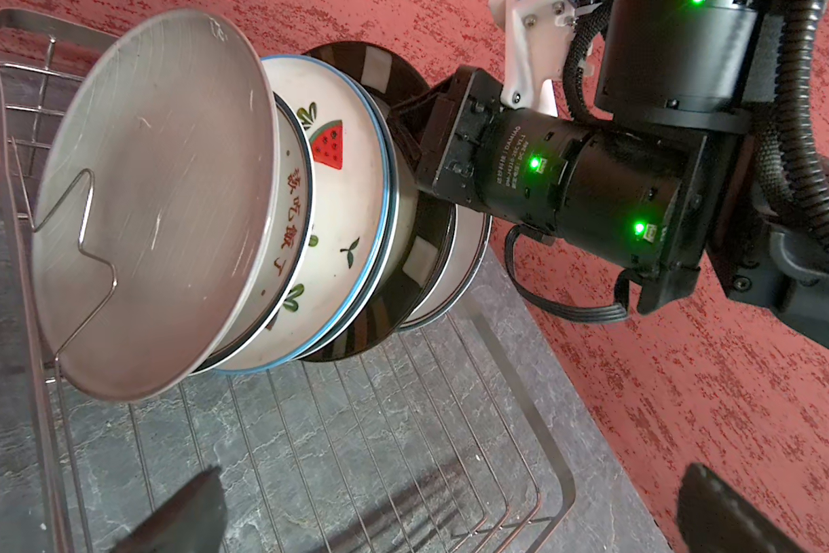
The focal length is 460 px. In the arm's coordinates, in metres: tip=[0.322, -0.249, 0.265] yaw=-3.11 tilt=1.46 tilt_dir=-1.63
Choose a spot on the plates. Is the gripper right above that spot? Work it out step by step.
Plates: pixel (159, 193)
Going straight down, the gripper lands: below the picture
Offset right in the picture ≈ -0.102 m
Offset up in the picture ≈ 0.182 m
Picture right, in the arm's axes = (cos(yaw), sin(yaw)) = (cos(-3.11), sin(-3.11)) = (-1.000, -0.032)
Picture up, in the arm's axes = (-sin(yaw), cos(yaw)) = (0.032, -1.000)
Move = offset right · picture right + offset up · picture up = -0.102 · (-1.000, -0.032) + 0.182 · (0.032, -1.000) = (0.108, -0.179) m
New position = tip + move = (0.322, -0.249) + (0.108, -0.179) = (0.430, -0.428) m
Distance to move = √(0.108² + (-0.179)²) = 0.209 m
Lined up (within 0.02 m)? 0.209 ≥ 0.02, so no
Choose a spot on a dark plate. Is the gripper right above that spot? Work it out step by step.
Dark plate: pixel (349, 62)
Going straight down, the gripper lands: below the picture
Offset right in the picture ≈ -0.054 m
Offset up in the picture ≈ 0.295 m
Picture right, in the arm's axes = (cos(yaw), sin(yaw)) = (cos(-3.11), sin(-3.11)) = (-1.000, -0.032)
Picture up, in the arm's axes = (-sin(yaw), cos(yaw)) = (0.032, -1.000)
Move = offset right · picture right + offset up · picture up = -0.054 · (-1.000, -0.032) + 0.295 · (0.032, -1.000) = (0.063, -0.293) m
New position = tip + move = (0.322, -0.249) + (0.063, -0.293) = (0.385, -0.542) m
Distance to move = √(0.063² + (-0.293)²) = 0.300 m
Lined up (within 0.02 m)? 0.300 ≥ 0.02, so no
